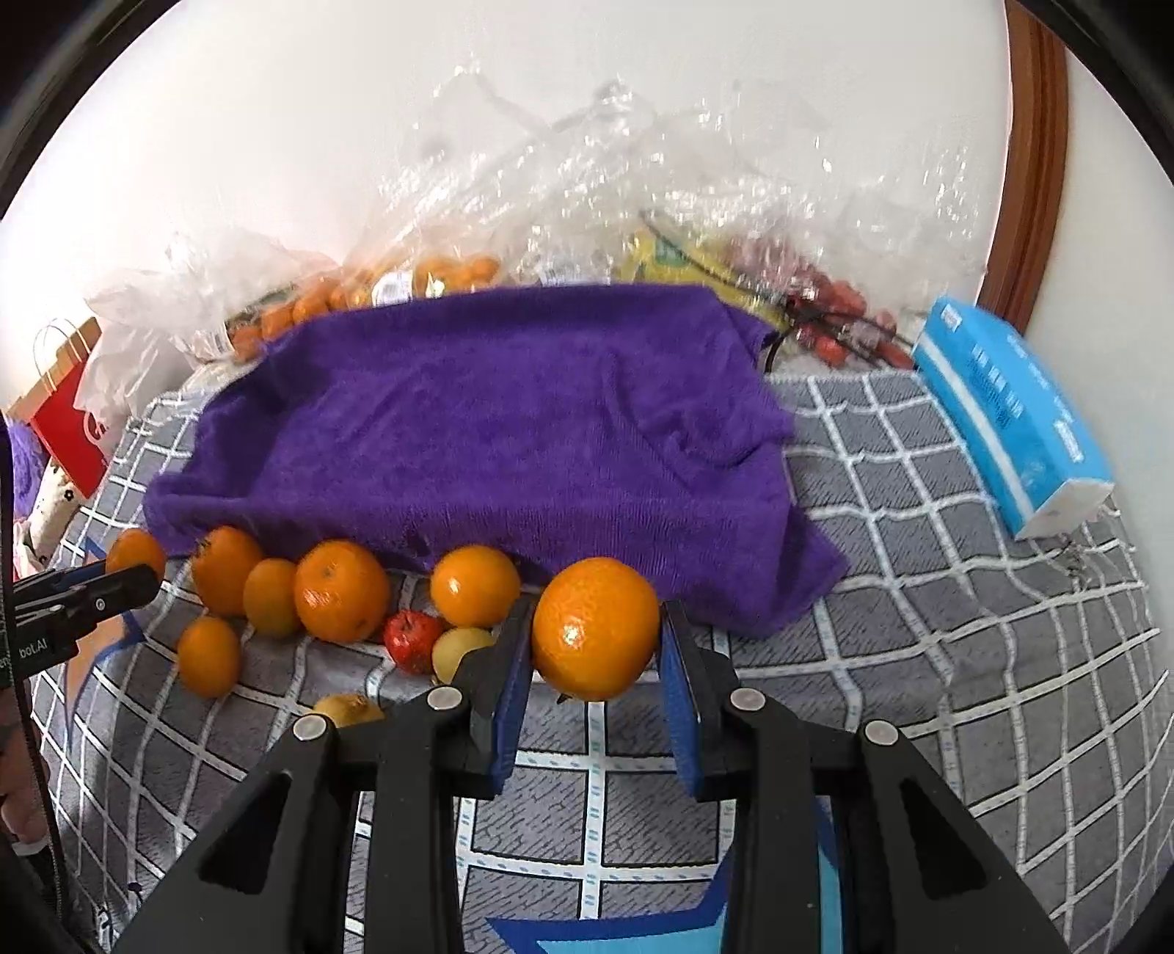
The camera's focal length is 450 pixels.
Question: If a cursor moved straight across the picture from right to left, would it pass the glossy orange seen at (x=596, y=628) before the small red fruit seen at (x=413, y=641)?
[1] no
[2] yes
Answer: [2] yes

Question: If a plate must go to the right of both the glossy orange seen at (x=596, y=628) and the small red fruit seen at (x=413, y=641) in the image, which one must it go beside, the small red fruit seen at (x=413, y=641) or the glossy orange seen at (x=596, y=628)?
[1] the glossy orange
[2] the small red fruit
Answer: [1] the glossy orange

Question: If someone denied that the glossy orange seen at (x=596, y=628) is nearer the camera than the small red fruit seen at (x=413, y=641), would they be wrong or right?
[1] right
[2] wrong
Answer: [2] wrong

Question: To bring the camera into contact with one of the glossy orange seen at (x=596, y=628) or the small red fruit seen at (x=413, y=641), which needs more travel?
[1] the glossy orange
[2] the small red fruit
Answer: [2] the small red fruit

